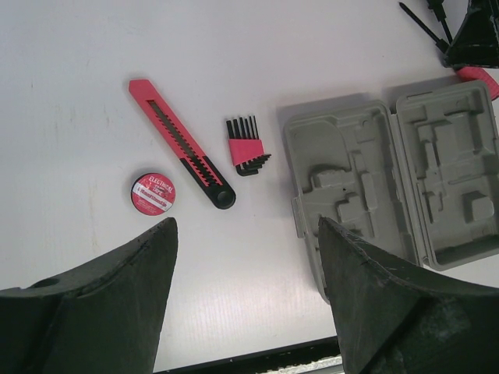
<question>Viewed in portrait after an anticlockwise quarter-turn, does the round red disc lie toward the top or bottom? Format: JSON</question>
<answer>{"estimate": "bottom"}</answer>
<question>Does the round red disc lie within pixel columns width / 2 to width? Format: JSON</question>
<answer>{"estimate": "no"}</answer>
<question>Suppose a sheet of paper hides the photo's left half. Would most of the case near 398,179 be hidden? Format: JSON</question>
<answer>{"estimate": "no"}</answer>
